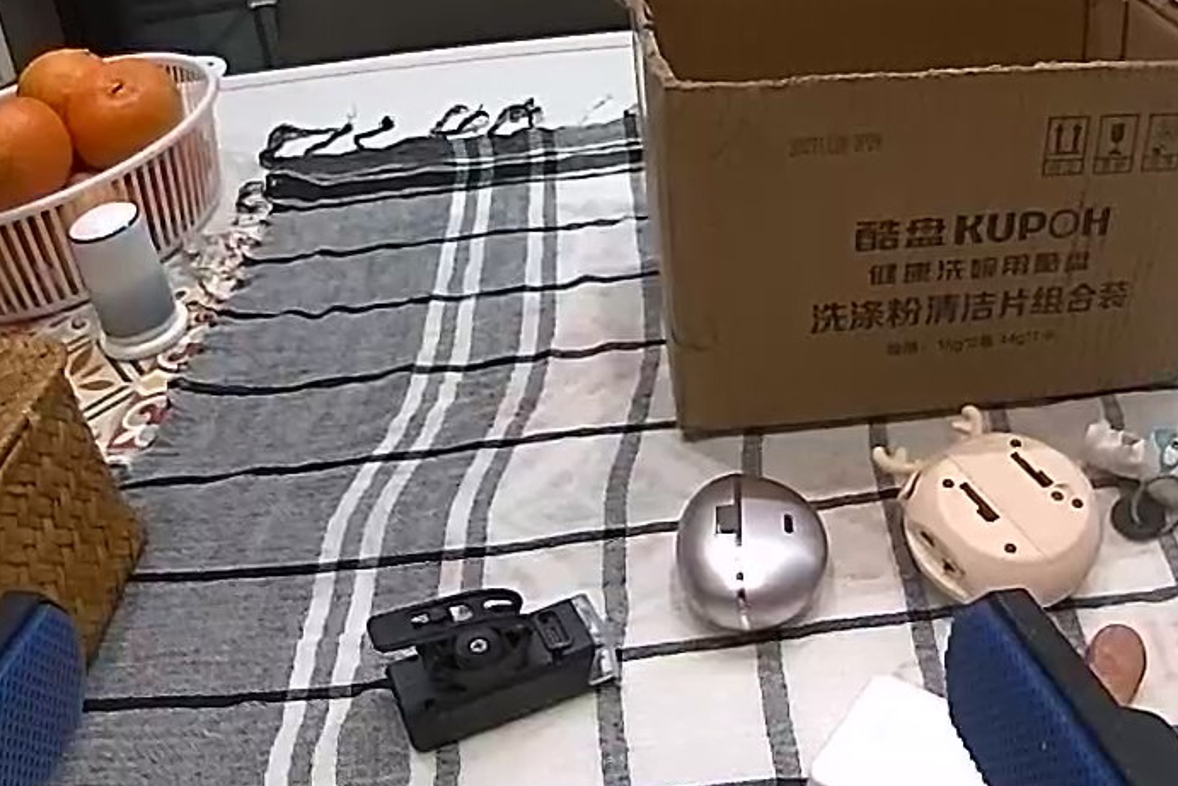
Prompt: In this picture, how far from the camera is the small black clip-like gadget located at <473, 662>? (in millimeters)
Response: Depth: 305mm.

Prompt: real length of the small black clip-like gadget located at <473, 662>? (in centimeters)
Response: I'd put the small black clip-like gadget located at <473, 662> at 6.9cm.

